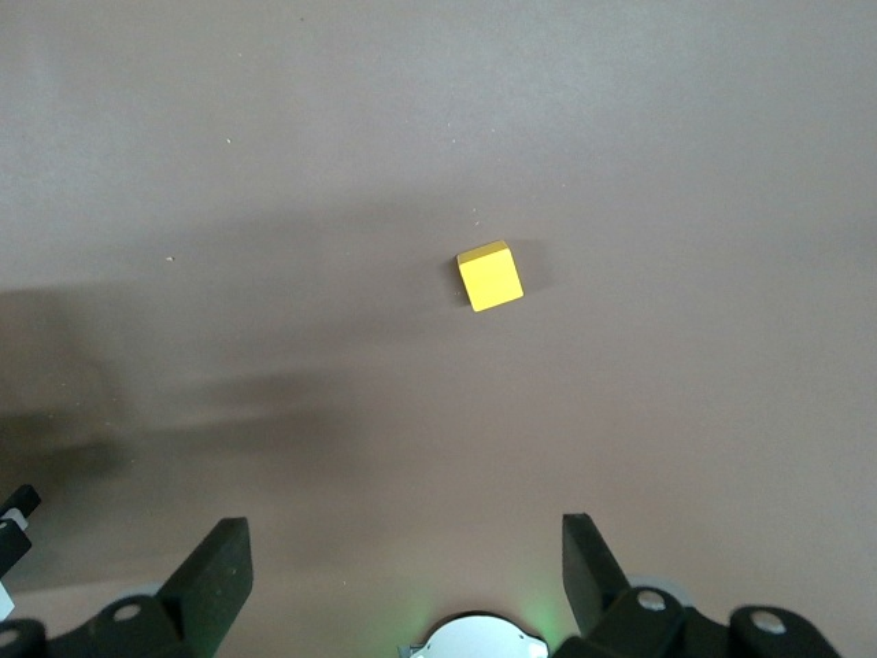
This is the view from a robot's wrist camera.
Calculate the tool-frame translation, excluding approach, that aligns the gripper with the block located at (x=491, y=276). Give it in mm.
right by 61 mm, up by 72 mm
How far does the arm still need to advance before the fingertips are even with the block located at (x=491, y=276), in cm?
34.8 cm
